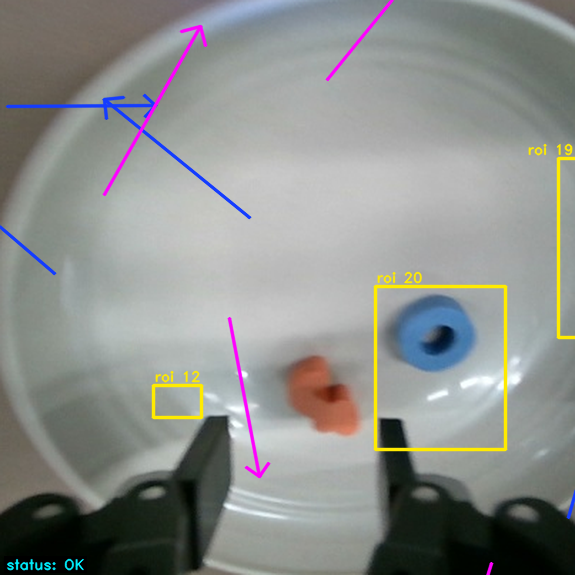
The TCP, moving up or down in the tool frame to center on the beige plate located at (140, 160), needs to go 85 mm up.
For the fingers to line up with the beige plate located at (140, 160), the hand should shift 42 mm to the left.
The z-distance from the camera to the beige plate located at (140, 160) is 142 mm.
